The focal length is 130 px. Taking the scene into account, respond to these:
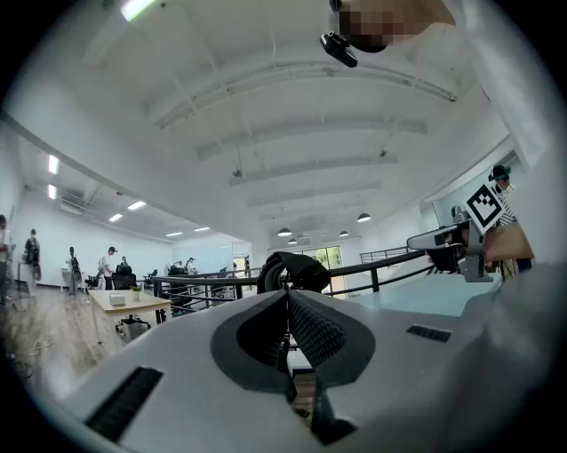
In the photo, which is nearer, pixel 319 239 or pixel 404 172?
pixel 404 172

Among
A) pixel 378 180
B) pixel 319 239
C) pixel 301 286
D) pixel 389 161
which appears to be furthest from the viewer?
pixel 319 239

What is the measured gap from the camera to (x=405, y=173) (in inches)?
133.27

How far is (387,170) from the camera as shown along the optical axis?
3752mm

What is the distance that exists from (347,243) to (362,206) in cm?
232.3

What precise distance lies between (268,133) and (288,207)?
3.569 m

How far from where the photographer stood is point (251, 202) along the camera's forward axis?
5.244 m

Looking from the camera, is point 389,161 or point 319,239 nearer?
point 389,161

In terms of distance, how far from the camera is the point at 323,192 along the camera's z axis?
4.775 m

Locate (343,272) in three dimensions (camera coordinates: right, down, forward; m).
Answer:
(0.578, 0.444, 1.196)

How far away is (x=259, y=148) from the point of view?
2838mm

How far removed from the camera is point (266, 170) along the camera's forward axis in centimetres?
358.6

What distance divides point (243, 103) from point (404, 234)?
241.82 inches

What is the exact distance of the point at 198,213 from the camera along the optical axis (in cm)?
278.0

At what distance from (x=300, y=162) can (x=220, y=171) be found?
7.297 feet

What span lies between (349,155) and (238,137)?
2887mm

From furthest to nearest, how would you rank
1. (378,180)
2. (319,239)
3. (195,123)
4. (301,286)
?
1. (319,239)
2. (378,180)
3. (195,123)
4. (301,286)

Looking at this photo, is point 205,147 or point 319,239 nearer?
point 205,147

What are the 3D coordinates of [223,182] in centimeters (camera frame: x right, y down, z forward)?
(-178.5, -130.9, 369.6)

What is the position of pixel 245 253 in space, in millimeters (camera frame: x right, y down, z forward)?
(-1726, 1242, 5953)

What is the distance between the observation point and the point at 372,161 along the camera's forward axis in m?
3.321

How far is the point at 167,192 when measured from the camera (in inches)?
75.47

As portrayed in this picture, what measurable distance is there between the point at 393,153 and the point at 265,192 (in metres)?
4.345
